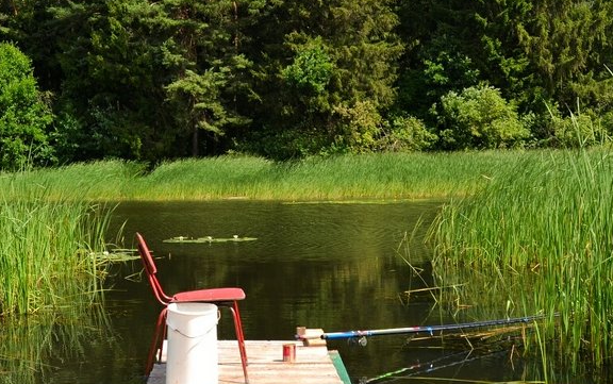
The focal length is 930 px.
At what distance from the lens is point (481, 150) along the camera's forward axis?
28472 millimetres

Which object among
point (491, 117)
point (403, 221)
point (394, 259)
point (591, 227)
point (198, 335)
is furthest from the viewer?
point (491, 117)

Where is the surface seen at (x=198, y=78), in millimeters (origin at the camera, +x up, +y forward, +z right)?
(3930, 31820, -3729)

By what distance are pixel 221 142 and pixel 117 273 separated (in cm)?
2229

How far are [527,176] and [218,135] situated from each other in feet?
78.9

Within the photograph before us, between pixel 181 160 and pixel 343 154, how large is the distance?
5.36 metres

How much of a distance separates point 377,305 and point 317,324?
1090mm

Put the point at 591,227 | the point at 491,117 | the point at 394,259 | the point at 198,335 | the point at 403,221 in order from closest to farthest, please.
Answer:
the point at 198,335
the point at 591,227
the point at 394,259
the point at 403,221
the point at 491,117

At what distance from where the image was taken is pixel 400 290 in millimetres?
11153

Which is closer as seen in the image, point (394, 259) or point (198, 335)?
point (198, 335)

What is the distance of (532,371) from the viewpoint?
24.9 ft

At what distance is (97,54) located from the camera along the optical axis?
33219mm

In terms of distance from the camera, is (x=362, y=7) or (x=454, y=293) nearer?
(x=454, y=293)

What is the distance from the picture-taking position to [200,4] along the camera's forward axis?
31901 millimetres

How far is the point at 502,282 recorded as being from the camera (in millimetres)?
10980

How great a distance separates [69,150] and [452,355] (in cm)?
2673

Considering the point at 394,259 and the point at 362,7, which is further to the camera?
the point at 362,7

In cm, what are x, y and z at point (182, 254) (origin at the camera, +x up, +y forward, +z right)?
(-96, 1426, -190)

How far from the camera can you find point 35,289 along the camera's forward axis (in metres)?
10.1

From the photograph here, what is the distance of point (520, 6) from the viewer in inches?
1296

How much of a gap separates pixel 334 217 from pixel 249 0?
52.6 feet

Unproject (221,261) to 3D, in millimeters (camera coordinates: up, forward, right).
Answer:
(-1002, 13605, -1238)

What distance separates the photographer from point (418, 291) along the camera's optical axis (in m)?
11.0
